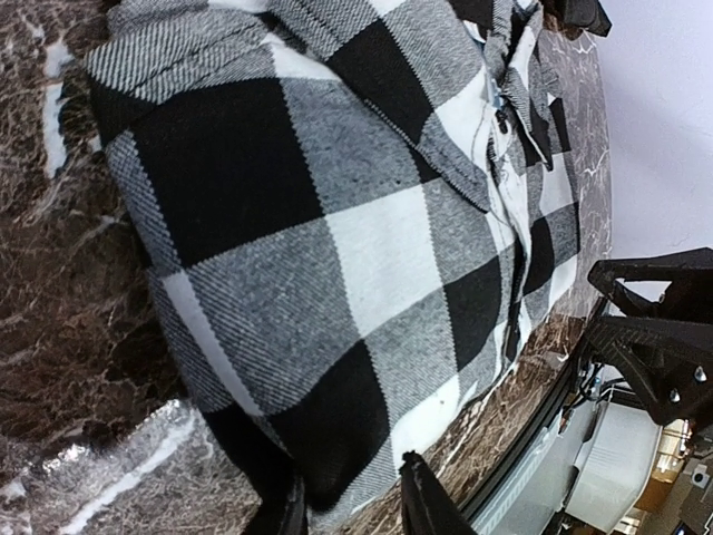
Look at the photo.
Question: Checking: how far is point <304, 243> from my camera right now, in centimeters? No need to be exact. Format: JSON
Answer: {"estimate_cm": 9}

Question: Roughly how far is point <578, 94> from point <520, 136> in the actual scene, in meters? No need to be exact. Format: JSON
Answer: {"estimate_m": 0.32}

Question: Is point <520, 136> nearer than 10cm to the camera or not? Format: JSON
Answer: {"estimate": false}

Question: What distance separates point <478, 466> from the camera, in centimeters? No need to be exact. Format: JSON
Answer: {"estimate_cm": 28}

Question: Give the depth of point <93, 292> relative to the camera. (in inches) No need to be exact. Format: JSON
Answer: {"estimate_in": 4}

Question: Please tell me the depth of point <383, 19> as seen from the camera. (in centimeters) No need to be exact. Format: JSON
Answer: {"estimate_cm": 9}

